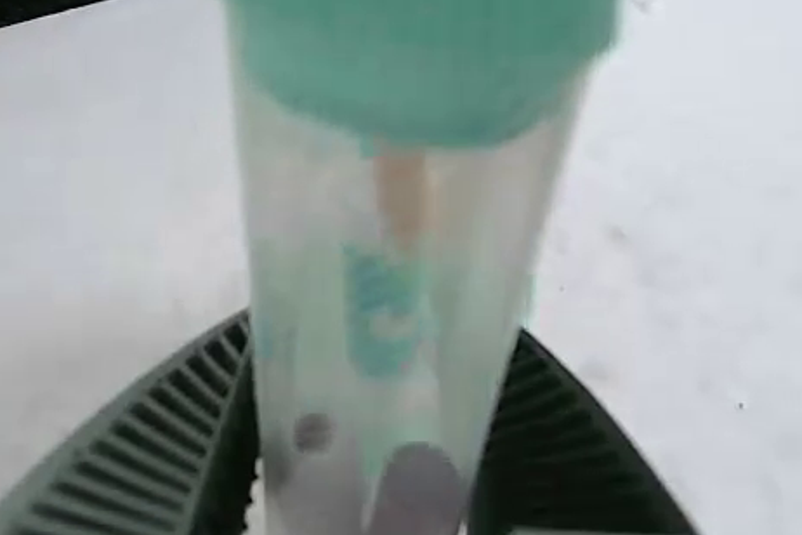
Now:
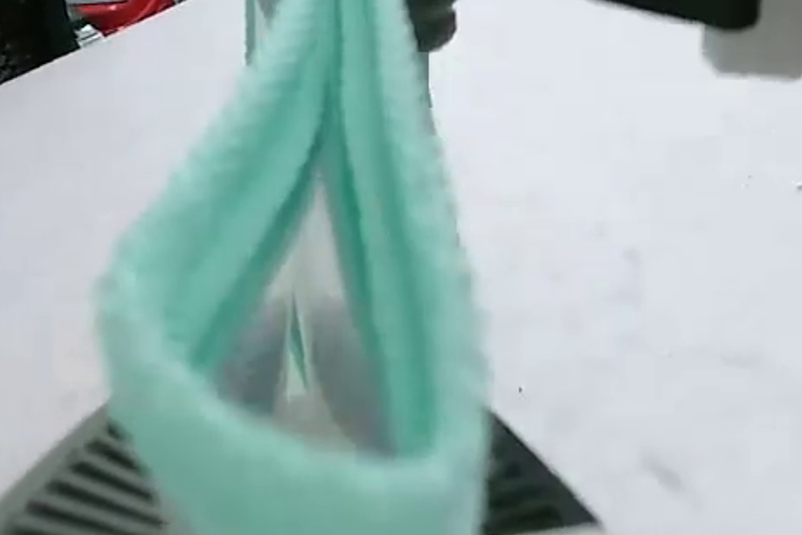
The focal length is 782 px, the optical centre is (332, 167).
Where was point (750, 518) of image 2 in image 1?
out of view
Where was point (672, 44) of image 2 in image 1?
out of view
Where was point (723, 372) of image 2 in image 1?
out of view
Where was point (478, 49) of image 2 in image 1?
[740, 1]
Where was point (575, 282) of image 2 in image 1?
out of view
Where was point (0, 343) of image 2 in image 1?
[198, 202]
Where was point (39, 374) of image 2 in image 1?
[231, 240]
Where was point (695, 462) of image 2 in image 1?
out of view
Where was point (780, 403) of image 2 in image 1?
out of view
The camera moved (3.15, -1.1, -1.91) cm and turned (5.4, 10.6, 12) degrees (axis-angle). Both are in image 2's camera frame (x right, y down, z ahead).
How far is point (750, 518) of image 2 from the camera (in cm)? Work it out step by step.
In image 1: out of view, so can't triangulate
Depth ≈ 24.1 cm
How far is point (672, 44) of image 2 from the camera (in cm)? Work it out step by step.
In image 1: out of view, so can't triangulate
Depth ≈ 48.7 cm
